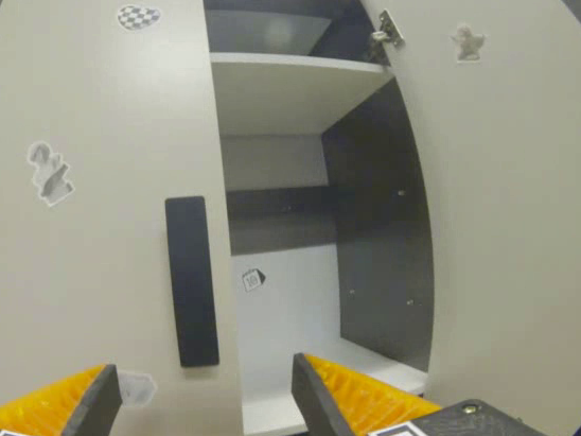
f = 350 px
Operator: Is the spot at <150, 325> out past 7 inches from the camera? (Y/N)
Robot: Y
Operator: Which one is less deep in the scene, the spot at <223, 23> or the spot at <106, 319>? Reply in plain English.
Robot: Going with the spot at <106, 319>.
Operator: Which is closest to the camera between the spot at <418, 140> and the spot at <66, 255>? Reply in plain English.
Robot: The spot at <66, 255> is closer to the camera.
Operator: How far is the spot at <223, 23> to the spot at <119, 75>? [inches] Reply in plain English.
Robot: I'd say 11.7 inches.
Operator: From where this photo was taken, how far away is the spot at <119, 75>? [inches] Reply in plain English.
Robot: It's roughly 11.1 inches from the lens.
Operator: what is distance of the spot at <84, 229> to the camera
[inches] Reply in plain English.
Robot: Approximately 10.1 inches.
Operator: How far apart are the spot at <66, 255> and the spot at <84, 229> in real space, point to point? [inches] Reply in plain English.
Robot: My estimate is 1.2 inches.
